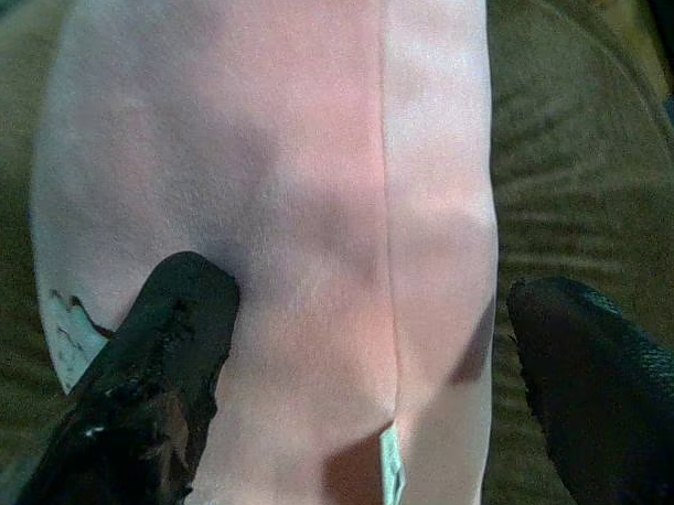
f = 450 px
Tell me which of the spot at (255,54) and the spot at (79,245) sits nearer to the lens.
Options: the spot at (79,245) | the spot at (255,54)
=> the spot at (255,54)
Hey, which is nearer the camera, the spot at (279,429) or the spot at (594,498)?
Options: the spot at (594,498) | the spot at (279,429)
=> the spot at (594,498)
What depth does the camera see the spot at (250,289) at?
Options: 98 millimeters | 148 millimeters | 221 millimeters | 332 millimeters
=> 98 millimeters
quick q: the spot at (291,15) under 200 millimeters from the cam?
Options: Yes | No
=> Yes
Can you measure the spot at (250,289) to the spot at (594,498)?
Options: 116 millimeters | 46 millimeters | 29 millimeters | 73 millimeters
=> 73 millimeters
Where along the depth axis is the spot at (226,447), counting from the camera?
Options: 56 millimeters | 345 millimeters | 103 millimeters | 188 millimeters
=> 103 millimeters
